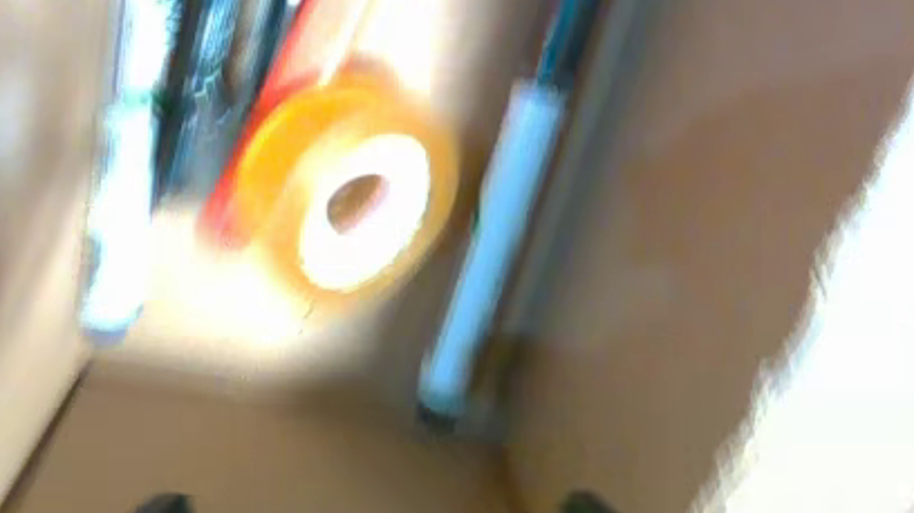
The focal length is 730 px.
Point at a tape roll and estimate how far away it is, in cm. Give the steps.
Location: (346, 175)
Edges: (275, 272), (414, 105)
Span in the image = sqrt((414 - 275)^2 + (272 - 105)^2) = 217 px
Actual span ≈ 5.5 cm
Depth = focal length * actual span / span in the image = 730 * 5.5 / 217 = 18.5 cm
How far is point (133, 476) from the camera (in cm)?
19.0
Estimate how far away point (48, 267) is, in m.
0.21
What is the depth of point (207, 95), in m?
0.18
